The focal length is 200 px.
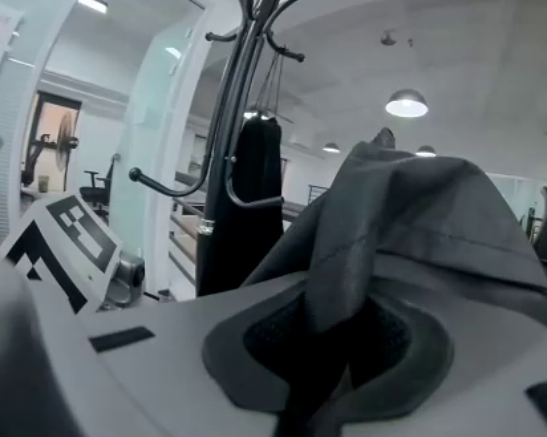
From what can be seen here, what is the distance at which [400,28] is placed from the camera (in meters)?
1.486

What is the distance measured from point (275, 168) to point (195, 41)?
1570 millimetres

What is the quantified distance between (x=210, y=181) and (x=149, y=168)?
1391mm

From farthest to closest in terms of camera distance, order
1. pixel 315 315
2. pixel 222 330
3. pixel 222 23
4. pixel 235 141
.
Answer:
1. pixel 222 23
2. pixel 235 141
3. pixel 315 315
4. pixel 222 330

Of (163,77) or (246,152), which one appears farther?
(163,77)

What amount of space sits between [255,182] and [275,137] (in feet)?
0.310

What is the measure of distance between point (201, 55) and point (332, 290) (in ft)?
5.993

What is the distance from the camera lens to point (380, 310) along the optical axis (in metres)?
0.076

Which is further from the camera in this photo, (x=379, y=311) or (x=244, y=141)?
(x=244, y=141)

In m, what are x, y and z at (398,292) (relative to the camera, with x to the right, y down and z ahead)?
(0.053, 0.036, 0.077)

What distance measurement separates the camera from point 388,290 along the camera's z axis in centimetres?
8.2

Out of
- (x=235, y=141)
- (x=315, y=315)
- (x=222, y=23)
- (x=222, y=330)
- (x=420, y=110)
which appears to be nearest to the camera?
(x=222, y=330)

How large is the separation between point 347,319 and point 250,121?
35.5 centimetres

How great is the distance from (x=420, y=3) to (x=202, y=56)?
245.8cm

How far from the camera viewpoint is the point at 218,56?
1541 mm

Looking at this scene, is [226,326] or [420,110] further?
[420,110]

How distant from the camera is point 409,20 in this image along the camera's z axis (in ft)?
4.283

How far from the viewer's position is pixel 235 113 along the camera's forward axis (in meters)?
0.323

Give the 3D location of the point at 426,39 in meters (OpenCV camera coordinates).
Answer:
(1.919, -2.363, 1.448)

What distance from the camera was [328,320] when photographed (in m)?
0.089

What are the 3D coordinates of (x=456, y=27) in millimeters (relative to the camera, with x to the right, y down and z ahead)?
(2093, -2291, 1039)

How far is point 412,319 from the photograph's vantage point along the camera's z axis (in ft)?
0.205

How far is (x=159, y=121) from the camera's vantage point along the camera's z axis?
1380 mm
